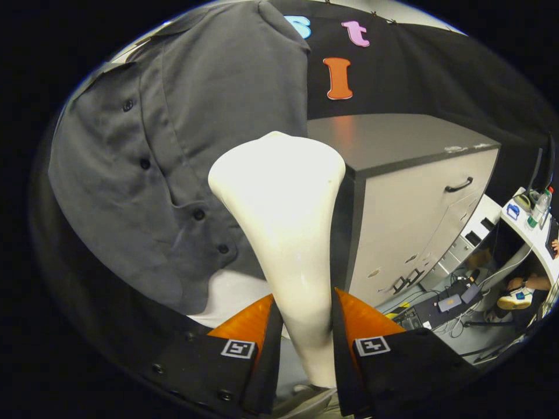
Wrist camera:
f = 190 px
Distance of the white garment steamer at [283, 233] from the lens (inches)? Use a full sentence.
The camera's distance to the white garment steamer at [283, 233] comes out to 4.5 in.
Tell me the distance from the viewpoint to the grey cabinet at [423, 203]. I need it in inches. Use a full sentence.
The grey cabinet at [423, 203] is at a depth of 10.5 in.
Find the depth of the grey shirt at [173, 163]. I need it in inches. Use a full sentence.
The estimated depth of the grey shirt at [173, 163] from the camera is 8.0 in.
Could you estimate how far the spot at pixel [226, 228] is from the camera (inches)? Use a full sentence.
Measured from the camera, the spot at pixel [226, 228] is 10.7 in away.
closer one? the spot at pixel [204, 119] / the spot at pixel [455, 218]
Use a full sentence.
In the comparison between the spot at pixel [204, 119] and the spot at pixel [455, 218], the closer to the camera is the spot at pixel [204, 119].
